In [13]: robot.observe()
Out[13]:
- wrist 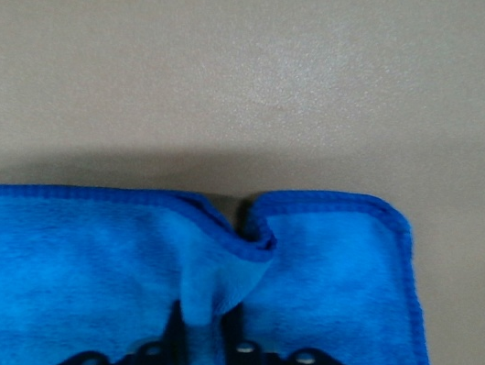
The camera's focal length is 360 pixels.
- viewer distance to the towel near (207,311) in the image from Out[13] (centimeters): 13.1
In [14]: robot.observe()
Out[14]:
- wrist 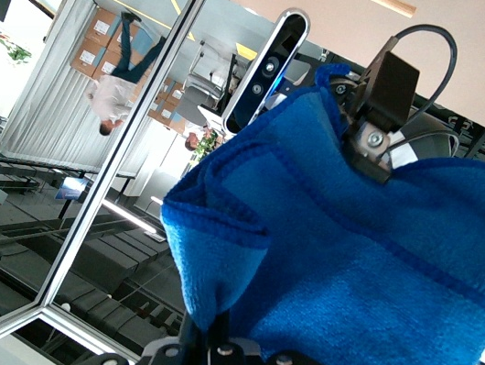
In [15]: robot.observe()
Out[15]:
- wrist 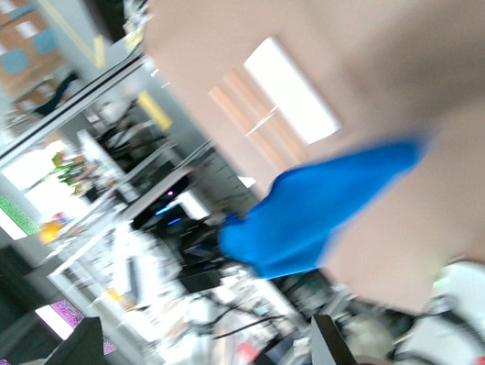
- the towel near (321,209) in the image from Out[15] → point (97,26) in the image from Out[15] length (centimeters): 92.9
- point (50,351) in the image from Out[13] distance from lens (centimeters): 13.5
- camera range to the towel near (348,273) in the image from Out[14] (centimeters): 15.6
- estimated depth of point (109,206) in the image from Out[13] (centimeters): 14.0
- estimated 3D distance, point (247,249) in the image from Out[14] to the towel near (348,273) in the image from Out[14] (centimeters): 5.3
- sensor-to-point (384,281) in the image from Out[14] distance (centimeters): 15.6
